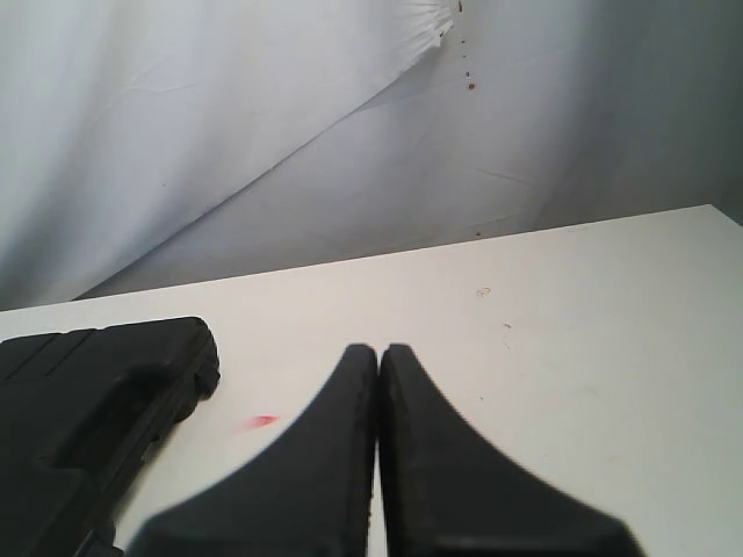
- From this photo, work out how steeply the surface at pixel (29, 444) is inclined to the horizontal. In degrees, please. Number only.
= 4
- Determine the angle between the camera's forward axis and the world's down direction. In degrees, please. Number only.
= 64
